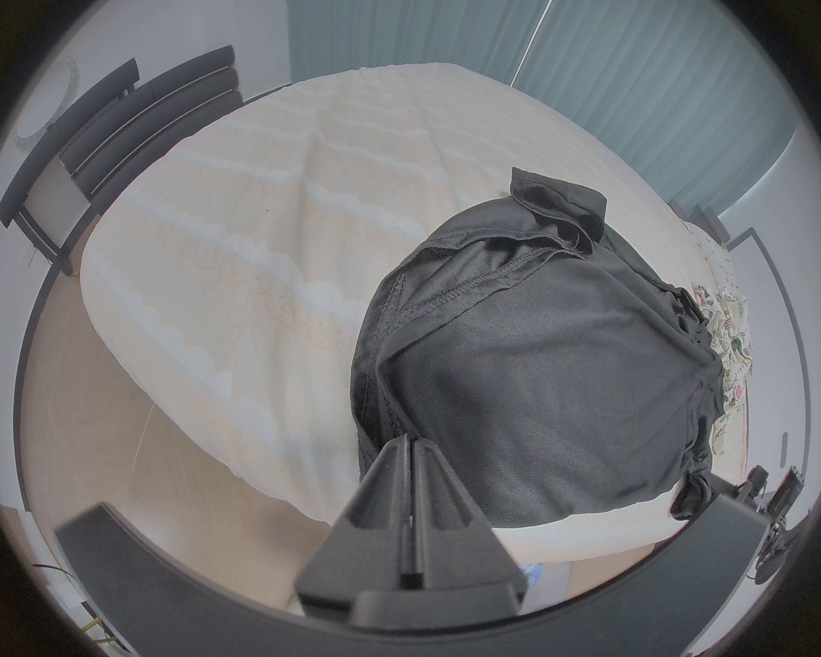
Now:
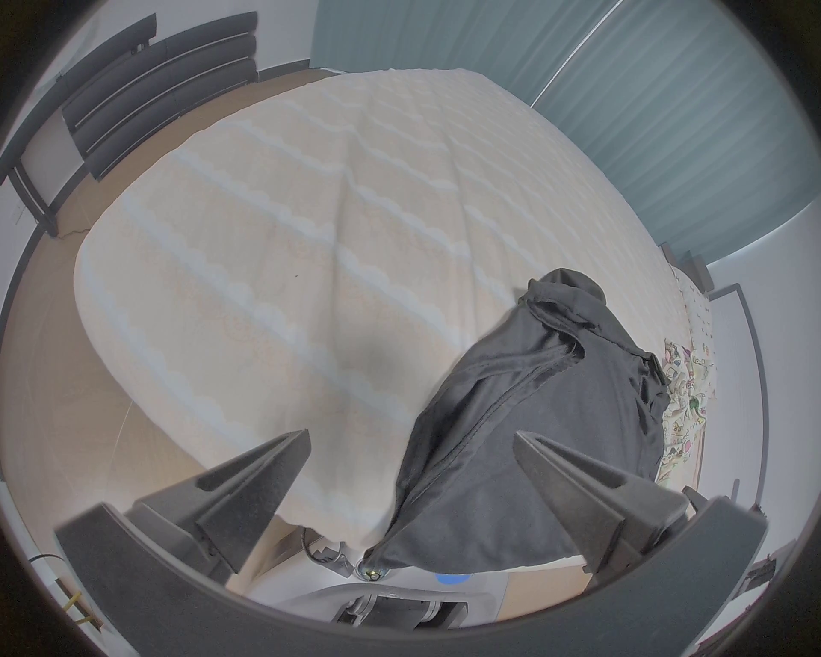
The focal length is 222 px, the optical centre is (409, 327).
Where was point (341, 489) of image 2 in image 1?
[300, 424]
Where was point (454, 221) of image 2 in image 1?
[428, 156]
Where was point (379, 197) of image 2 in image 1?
[351, 148]
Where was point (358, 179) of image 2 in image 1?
[329, 138]
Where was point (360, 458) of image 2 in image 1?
[326, 381]
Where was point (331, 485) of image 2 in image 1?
[288, 419]
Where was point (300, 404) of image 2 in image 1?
[258, 319]
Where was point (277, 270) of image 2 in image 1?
[250, 209]
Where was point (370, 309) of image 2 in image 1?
[340, 226]
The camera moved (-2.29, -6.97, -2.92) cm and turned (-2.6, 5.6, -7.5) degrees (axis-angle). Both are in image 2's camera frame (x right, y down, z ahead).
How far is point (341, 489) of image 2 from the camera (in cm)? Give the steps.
Match in image 1: (300, 424)
Lens distortion: too large to triangulate
Depth: about 12.1 cm
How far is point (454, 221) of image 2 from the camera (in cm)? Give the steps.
Match in image 1: (428, 156)
Lens distortion: too large to triangulate
Depth: about 21.7 cm
